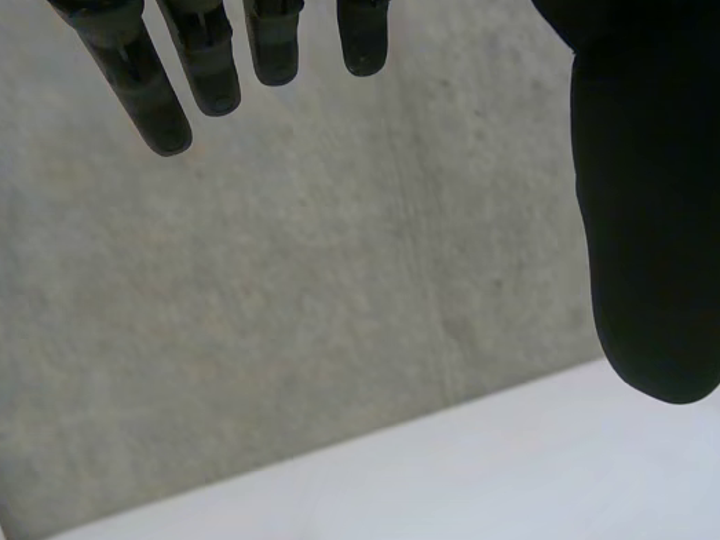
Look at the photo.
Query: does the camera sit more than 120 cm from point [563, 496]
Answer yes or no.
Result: no
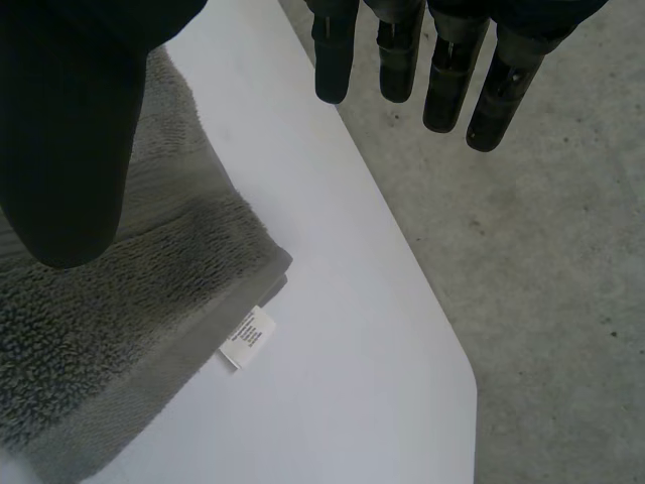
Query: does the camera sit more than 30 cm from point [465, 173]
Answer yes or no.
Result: yes
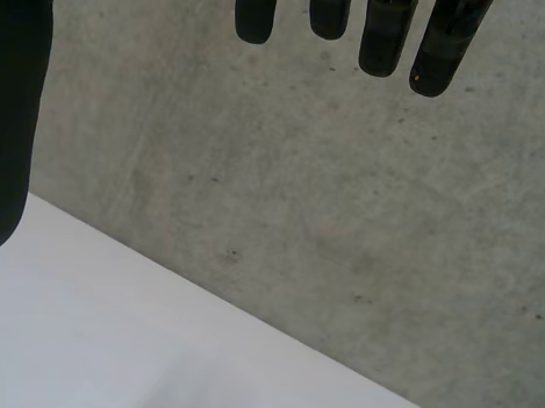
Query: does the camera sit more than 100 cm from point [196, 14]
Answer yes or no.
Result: no
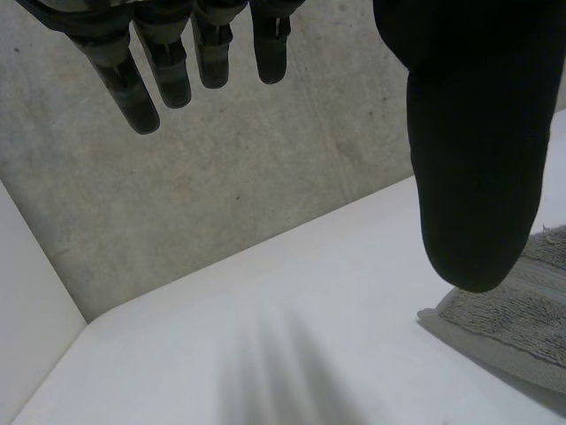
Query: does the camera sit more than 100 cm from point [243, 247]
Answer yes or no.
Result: no
